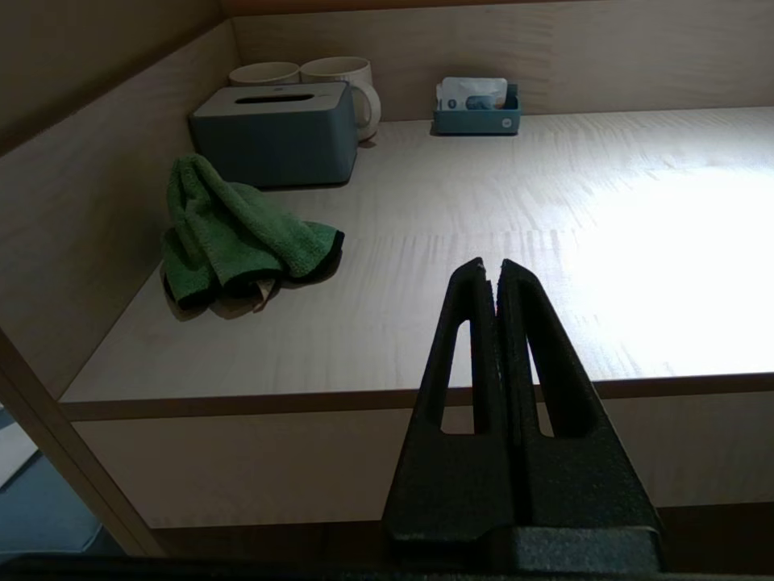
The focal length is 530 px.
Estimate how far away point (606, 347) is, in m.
0.39
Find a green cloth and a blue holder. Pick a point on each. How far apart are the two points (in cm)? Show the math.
Green cloth: at (240, 243), depth ≈ 44.2 cm
Blue holder: at (492, 122), depth ≈ 70.4 cm
Offset across the image ≈ 30.2 cm
Depth offset = 70.4 - 44.2 = 26.2 cm
Distance = sqrt(offset across the image^2 + depth offset^2) = sqrt(30.2^2 + 26.2^2) = 40.0 cm
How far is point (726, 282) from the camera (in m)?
0.44
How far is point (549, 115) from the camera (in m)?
0.77
